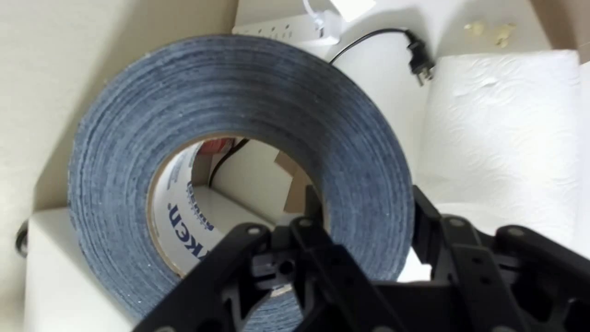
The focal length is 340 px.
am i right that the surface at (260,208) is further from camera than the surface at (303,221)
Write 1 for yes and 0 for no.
1
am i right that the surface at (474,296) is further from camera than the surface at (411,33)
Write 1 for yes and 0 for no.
0
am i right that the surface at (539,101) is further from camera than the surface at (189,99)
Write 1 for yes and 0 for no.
1
